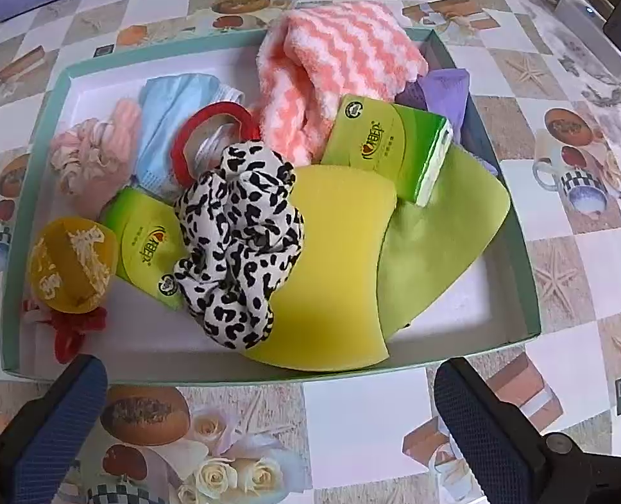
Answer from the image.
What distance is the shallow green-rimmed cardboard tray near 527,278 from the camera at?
It's 19.4 centimetres away.

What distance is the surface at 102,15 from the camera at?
It's 30.8 centimetres away.

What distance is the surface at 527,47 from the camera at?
It's 30.6 centimetres away.

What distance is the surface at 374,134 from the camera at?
It's 20.1 centimetres away.

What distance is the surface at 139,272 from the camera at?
It's 18.9 centimetres away.

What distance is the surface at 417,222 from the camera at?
It's 21.4 centimetres away.

